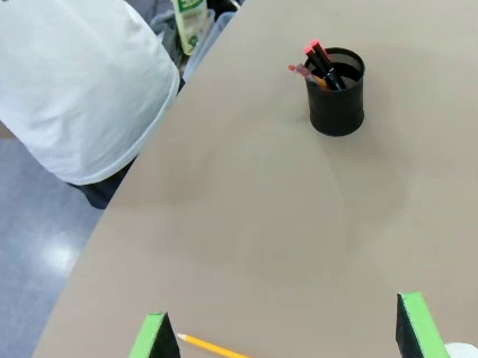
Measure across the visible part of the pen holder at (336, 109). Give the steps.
Real span ≈ 7.3 cm
Opposite edges: (308, 91), (362, 92)
Span in the image = √((362 − 308)² + (92 − 91)²) = 54 px
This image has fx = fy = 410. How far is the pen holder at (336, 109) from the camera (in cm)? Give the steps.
Distance from the camera = focal length × real span / span in the image = 410 × 7.3 / 54 = 55.4 cm
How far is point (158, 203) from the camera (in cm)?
58.9
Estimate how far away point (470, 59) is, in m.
0.63
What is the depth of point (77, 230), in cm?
173.4
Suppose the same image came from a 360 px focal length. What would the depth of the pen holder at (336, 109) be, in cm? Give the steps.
Distance from the camera = focal length × real span / span in the image = 360 × 7.3 / 54 = 48.7 cm
